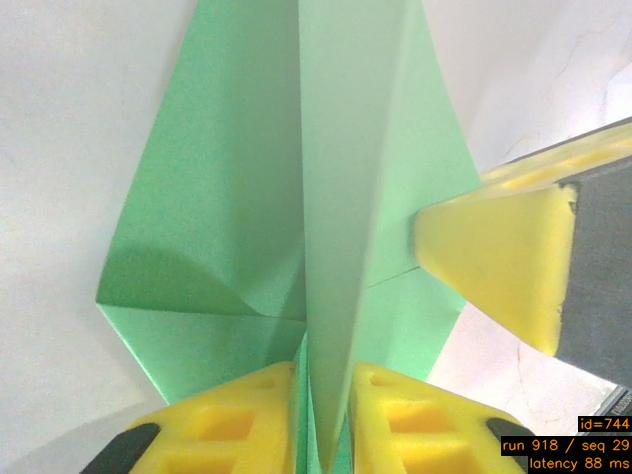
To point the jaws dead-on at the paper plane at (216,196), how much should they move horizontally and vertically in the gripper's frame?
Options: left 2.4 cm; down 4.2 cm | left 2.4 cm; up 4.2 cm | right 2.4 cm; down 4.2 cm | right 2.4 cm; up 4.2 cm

left 2.4 cm; up 4.2 cm

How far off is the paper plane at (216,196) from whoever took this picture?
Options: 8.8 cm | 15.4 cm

8.8 cm

